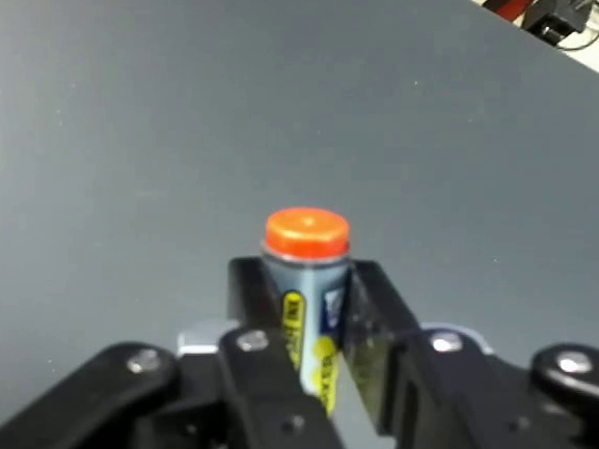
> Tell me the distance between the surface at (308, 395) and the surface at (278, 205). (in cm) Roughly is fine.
roughly 26 centimeters
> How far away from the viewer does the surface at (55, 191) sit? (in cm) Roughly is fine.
I'd estimate 33 centimeters.
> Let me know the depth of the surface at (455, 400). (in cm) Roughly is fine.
It's about 11 centimeters away.
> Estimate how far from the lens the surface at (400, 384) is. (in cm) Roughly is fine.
About 14 centimeters.
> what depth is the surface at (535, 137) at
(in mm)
I'd say 414 millimeters.
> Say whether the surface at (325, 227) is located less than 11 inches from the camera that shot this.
yes
